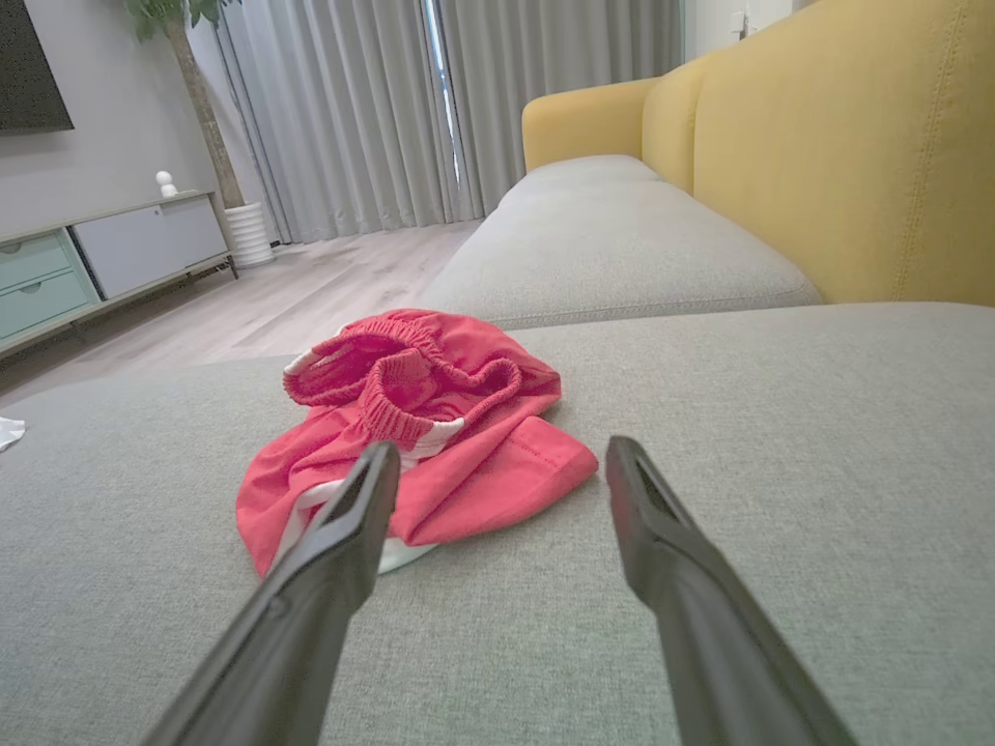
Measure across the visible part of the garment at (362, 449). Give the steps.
Real size ≈ 19.2 cm
Edge pixels: (239, 494), (558, 378)
Size in pixels = sqrt((558 - 239)^2 + (494 - 378)^2) = 339 px
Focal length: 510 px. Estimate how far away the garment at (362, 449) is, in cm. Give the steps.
Depth = focal length * real size / size in pixels = 510 * 19.2 / 339 = 28.9 cm
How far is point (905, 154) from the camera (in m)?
0.505
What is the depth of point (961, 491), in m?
0.223
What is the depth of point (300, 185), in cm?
376.6
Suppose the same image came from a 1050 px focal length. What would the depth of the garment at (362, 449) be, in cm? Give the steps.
Depth = focal length * real size / size in pixels = 1050 * 19.2 / 339 = 59.5 cm
